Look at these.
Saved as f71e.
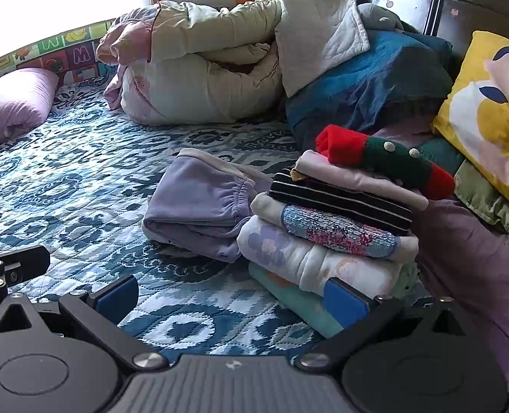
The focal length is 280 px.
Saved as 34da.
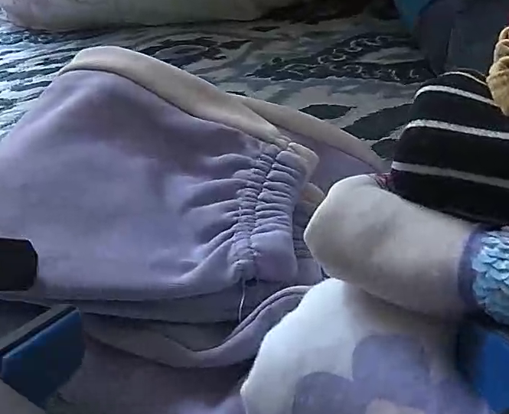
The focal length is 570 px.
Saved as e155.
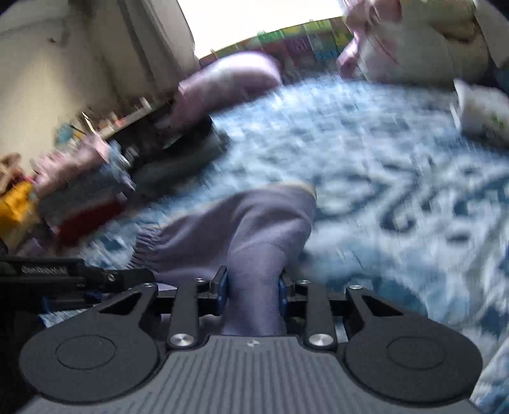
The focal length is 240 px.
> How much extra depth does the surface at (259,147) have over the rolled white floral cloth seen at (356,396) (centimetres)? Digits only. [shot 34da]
12.1
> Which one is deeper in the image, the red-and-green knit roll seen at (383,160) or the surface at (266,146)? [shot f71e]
surface at (266,146)
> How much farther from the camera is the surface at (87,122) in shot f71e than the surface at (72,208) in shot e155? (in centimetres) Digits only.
52.9
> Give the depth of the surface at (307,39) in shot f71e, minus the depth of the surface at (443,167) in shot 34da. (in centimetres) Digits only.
53.8
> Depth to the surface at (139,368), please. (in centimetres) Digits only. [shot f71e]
5.1
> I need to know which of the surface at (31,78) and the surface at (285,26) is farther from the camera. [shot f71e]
surface at (31,78)
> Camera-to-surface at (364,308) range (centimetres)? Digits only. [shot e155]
7.0
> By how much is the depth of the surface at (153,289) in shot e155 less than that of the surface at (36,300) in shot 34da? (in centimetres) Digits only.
12.4
